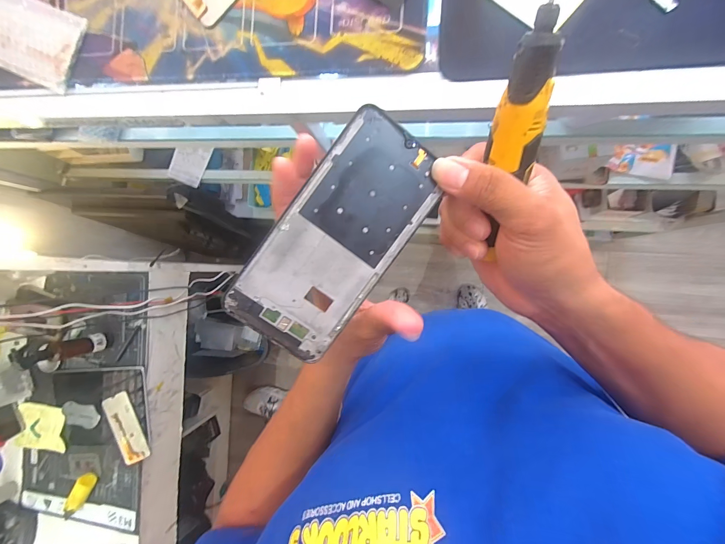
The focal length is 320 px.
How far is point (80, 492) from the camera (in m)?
0.704
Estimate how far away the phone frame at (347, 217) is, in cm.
20.1
